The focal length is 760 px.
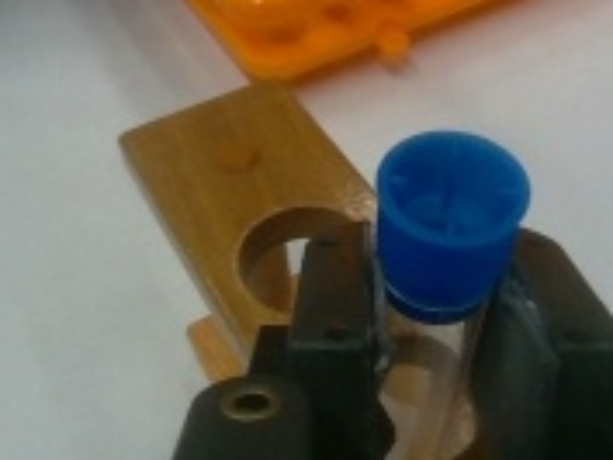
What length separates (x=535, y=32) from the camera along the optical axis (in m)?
0.30

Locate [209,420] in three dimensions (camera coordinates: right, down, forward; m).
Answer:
(-0.009, 0.017, 0.067)

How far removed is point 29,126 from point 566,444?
250 mm

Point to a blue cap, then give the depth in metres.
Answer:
[451,219], 0.074 metres

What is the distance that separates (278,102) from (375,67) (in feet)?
0.48

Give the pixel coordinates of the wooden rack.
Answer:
(226,174)

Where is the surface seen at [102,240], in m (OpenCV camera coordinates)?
(-0.064, 0.003, 0.243)

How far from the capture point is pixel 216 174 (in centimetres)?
13.8

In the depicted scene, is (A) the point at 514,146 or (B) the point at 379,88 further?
(B) the point at 379,88

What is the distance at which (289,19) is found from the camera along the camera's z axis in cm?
25.2

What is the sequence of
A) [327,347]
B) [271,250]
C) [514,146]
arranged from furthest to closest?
[514,146] → [271,250] → [327,347]

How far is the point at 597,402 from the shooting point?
0.235 ft

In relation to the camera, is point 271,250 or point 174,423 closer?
point 271,250

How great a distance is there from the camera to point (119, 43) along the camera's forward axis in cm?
30.9

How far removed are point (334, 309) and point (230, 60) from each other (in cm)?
23.2

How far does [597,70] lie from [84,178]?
0.626 ft

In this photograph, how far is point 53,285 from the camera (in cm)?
23.3

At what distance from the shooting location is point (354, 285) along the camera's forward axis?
8.5 centimetres

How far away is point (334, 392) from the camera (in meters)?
0.07
